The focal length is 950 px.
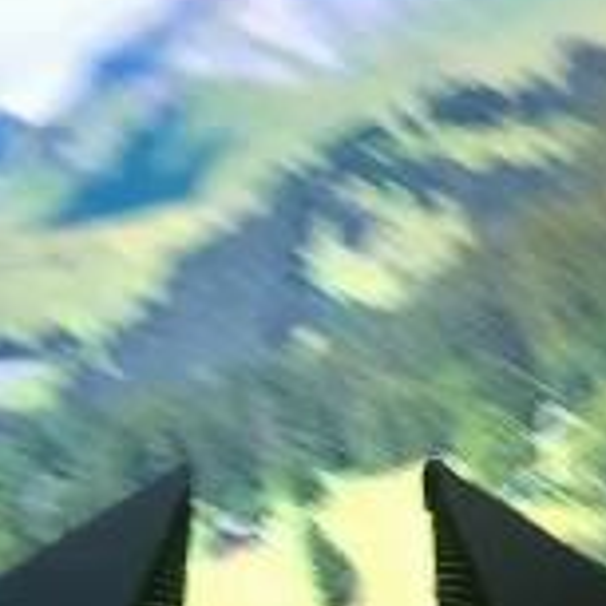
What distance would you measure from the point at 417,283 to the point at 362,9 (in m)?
0.152

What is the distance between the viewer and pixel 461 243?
457 mm

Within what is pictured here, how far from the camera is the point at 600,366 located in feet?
1.418

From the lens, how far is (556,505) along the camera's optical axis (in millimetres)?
417

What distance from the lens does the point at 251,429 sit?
1.464 feet

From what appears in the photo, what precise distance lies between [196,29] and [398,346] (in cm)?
20.4

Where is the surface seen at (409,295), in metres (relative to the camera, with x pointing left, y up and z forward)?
(-0.051, 0.004, 0.454)

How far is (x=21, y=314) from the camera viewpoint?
1.567 ft

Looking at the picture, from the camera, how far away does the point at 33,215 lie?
0.494m

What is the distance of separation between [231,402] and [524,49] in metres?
0.228

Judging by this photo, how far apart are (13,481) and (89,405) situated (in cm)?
5.0

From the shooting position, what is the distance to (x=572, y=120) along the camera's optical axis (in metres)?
0.467

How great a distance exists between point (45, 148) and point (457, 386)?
24.9 cm

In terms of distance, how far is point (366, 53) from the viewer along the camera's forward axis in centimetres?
49.3

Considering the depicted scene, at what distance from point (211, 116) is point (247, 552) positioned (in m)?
0.222

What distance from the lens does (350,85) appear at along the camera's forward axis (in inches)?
19.29

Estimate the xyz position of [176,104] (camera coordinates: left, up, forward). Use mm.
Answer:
(67, 104, 502)

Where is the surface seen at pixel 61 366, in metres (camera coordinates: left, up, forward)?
(0.119, -0.031, 0.466)
